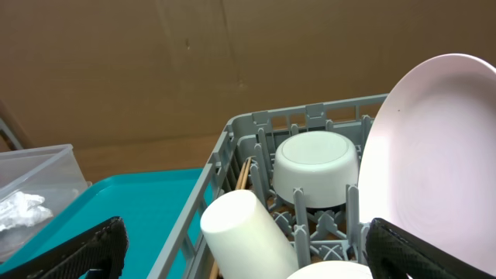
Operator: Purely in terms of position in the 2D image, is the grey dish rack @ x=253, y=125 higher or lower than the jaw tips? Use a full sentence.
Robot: The grey dish rack @ x=253, y=125 is higher in the 2D image.
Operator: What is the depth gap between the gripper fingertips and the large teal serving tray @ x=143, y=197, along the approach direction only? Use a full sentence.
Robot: Moving straight along its axis, the tool tip reaches the level of the large teal serving tray after 30.6 cm.
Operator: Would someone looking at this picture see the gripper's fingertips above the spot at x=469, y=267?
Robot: Yes.
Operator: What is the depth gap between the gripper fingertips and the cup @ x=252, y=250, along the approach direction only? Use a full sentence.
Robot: Moving straight along its axis, the tool tip reaches the level of the cup @ x=252, y=250 after 8.0 cm.
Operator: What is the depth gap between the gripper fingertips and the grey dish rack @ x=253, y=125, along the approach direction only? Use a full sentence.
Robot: Moving straight along its axis, the tool tip reaches the level of the grey dish rack after 35.8 cm.
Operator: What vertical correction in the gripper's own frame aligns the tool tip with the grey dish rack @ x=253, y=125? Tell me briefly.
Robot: Move the gripper 9.8 cm down.
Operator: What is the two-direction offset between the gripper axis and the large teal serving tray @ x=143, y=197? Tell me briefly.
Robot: Go 19.2 cm to the left and 22.3 cm down.
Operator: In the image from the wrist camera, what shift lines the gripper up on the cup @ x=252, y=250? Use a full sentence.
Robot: To face the cup @ x=252, y=250 head-on, the hand should translate 0.5 cm to the right and 10.1 cm down.
